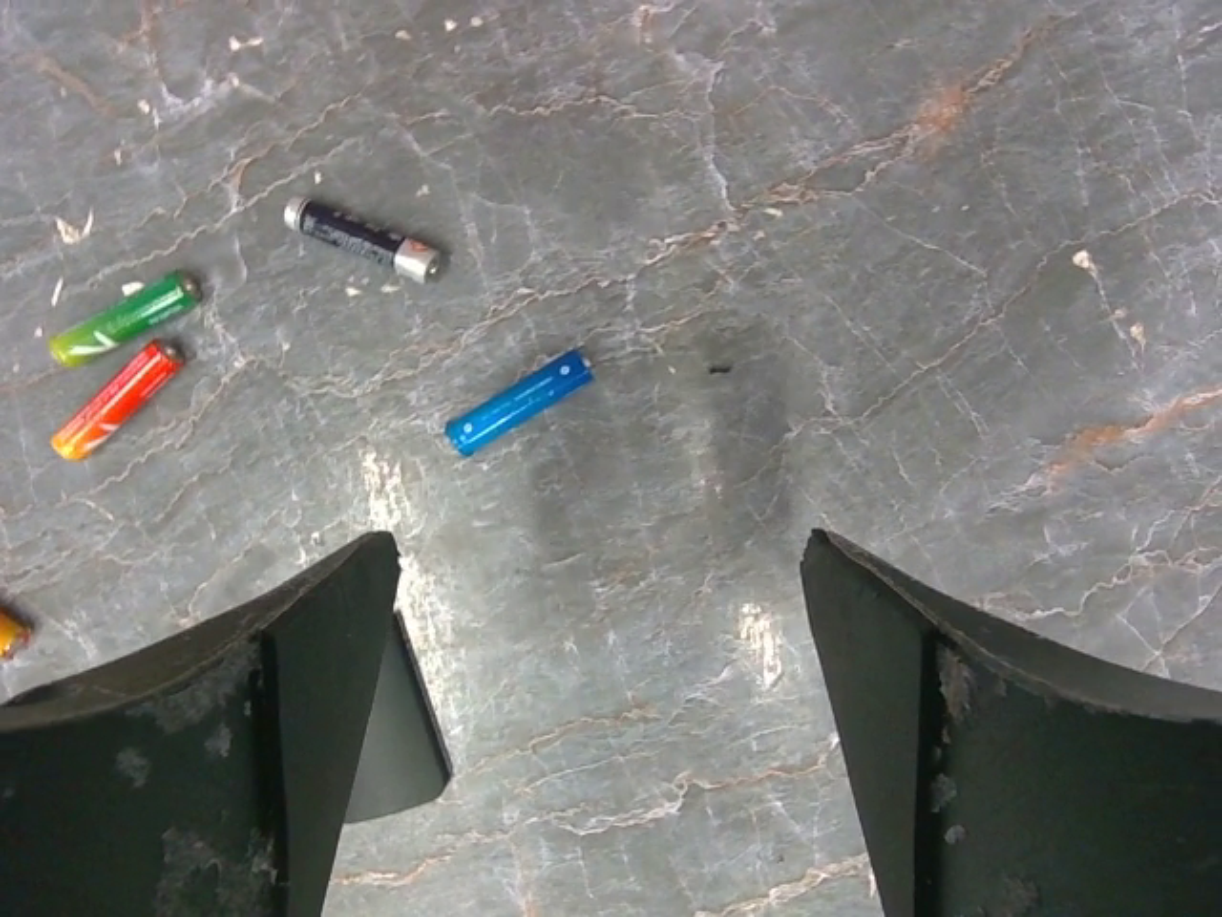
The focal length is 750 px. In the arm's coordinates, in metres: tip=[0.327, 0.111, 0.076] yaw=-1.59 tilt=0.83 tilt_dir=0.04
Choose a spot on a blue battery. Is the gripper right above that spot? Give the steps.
Blue battery: at (566, 373)
Spot straight below the gripper: (611, 511)
Error right in the image ~ -0.012 m
Error up in the image ~ 0.039 m
Image right, in the arm's axes = (cos(yaw), sin(yaw)) = (cos(-1.59), sin(-1.59)) = (-0.019, -1.000)
Image up, in the arm's axes = (-sin(yaw), cos(yaw)) = (1.000, -0.019)
Move = error right * image right + error up * image up = -0.012 * (-0.019, -1.000) + 0.039 * (1.000, -0.019) = (0.039, 0.011) m
Goal = tip + move = (0.327, 0.111) + (0.039, 0.011) = (0.366, 0.122) m
Length of the move = sqrt(0.039**2 + 0.011**2) = 0.041 m
Lined up (within 0.02 m)? 0.041 >= 0.02, so no
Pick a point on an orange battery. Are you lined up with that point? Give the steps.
Orange battery: at (159, 362)
Spot straight below the gripper: (611, 511)
Error right in the image ~ -0.125 m
Error up in the image ~ 0.043 m
Image right, in the arm's axes = (cos(yaw), sin(yaw)) = (cos(-1.59), sin(-1.59)) = (-0.019, -1.000)
Image up, in the arm's axes = (-sin(yaw), cos(yaw)) = (1.000, -0.019)
Move = error right * image right + error up * image up = -0.125 * (-0.019, -1.000) + 0.043 * (1.000, -0.019) = (0.045, 0.124) m
Goal = tip + move = (0.327, 0.111) + (0.045, 0.124) = (0.372, 0.235) m
Length of the move = sqrt(0.045**2 + 0.124**2) = 0.132 m
Lined up (within 0.02 m)? 0.132 >= 0.02, so no
